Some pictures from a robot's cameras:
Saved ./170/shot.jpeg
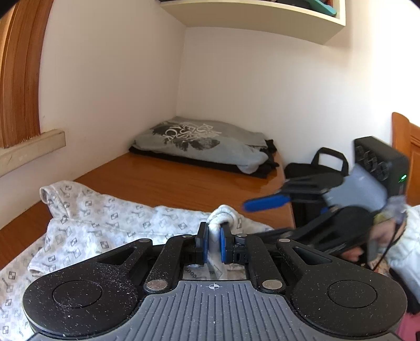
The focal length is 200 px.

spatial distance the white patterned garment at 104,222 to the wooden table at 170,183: 17.0 centimeters.
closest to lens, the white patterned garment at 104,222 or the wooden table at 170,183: The white patterned garment.
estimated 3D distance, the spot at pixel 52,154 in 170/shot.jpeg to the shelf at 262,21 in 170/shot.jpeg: 66.5 centimeters.
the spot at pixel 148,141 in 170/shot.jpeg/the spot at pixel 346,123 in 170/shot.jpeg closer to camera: The spot at pixel 148,141 in 170/shot.jpeg.
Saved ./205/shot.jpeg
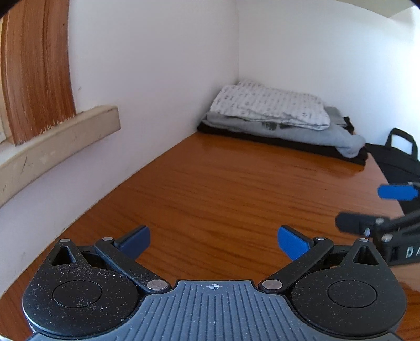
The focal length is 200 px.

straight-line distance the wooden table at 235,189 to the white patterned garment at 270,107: 22.6 centimeters.
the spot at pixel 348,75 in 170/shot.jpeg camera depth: 52.5 centimeters.
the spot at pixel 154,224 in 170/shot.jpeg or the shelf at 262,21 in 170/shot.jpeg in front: The spot at pixel 154,224 in 170/shot.jpeg.
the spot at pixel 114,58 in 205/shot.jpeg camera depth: 18.8 centimeters.
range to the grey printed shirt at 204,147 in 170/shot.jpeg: 47.2 centimeters.
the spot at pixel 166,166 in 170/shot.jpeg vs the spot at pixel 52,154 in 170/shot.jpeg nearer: The spot at pixel 52,154 in 170/shot.jpeg.
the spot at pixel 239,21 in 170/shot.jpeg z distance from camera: 49.5 centimeters.
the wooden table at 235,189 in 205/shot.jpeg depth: 26.4 centimeters.
